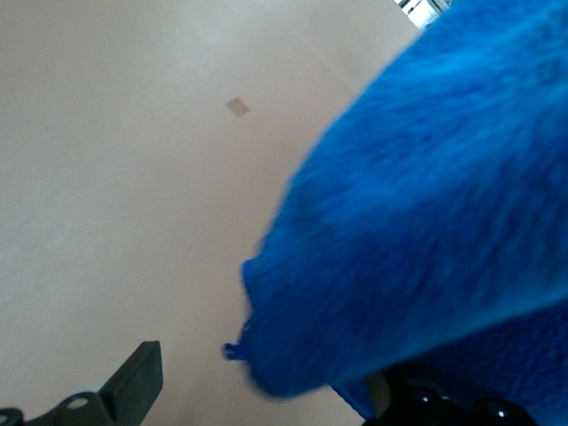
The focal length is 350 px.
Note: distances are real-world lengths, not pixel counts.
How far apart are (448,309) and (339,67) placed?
0.675m

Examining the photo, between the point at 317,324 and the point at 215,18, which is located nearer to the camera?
the point at 317,324

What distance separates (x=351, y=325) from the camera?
92mm

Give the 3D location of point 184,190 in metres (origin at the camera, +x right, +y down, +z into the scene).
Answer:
(-0.100, -0.026, 0.336)

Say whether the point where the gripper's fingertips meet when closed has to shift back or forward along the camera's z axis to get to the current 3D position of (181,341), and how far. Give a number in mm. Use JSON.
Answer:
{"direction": "forward", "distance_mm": 111}

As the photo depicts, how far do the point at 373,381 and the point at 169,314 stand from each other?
0.196 meters

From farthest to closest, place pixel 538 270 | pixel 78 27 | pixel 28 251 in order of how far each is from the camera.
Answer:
pixel 78 27, pixel 28 251, pixel 538 270

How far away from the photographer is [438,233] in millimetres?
83

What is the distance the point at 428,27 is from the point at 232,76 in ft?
1.259

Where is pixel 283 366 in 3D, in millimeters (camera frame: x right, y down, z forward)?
(-1, 44, 101)

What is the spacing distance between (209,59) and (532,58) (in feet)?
1.383

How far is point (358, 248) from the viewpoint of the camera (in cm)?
9.1

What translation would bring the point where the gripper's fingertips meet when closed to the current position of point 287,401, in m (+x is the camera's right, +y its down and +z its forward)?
(0.011, 0.105, 0.145)

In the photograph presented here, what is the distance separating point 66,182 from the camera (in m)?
0.270

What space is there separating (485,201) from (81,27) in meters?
0.404

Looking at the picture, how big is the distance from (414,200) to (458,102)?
0.031 m

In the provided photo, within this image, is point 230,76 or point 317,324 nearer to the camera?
point 317,324

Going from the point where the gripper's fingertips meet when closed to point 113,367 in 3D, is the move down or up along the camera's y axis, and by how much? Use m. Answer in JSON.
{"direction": "down", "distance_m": 0.043}

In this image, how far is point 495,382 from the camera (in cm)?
10.5

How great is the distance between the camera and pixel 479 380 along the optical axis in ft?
0.350

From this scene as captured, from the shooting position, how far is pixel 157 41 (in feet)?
1.298

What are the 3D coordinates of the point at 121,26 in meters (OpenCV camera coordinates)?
(-0.180, -0.208, 0.371)

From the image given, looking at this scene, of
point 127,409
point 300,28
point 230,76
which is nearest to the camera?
point 127,409

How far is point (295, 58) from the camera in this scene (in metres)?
0.582

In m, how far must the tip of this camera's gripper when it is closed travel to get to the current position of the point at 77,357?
0.149

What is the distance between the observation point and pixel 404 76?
0.343 ft
